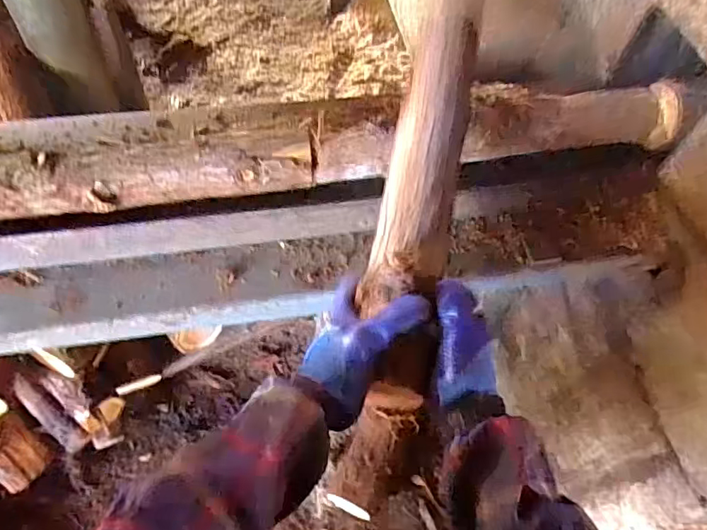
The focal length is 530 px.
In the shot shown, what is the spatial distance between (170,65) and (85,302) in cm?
187.6

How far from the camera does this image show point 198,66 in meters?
2.209

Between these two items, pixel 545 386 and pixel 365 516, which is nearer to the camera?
pixel 545 386

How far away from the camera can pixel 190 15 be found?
7.849ft

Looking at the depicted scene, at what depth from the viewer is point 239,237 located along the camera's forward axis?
2.115 feet

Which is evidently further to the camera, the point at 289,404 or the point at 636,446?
the point at 636,446

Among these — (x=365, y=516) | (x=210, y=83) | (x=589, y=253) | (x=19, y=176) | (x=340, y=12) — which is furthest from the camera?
(x=340, y=12)

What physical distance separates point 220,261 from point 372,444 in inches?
32.62

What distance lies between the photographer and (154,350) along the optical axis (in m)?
1.243

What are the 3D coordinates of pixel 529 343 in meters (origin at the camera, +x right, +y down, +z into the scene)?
(0.361, 0.163, 1.106)

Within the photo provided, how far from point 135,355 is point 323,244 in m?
0.747

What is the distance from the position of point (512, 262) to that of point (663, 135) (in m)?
0.278

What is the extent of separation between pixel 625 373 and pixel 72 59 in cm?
125.9

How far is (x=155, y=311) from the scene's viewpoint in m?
0.586

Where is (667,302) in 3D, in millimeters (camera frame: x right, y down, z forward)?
(409, 49, 707)

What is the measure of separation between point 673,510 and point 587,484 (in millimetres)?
203

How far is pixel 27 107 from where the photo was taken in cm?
117.5

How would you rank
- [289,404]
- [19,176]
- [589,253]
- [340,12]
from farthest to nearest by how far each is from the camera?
[340,12] > [589,253] > [19,176] > [289,404]

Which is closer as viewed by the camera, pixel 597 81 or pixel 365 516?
pixel 597 81

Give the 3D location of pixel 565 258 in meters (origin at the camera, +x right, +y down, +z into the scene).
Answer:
(0.267, -0.008, 0.678)

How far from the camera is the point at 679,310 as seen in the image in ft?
2.267

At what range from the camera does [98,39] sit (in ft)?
3.822

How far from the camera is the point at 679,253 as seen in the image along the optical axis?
680 mm
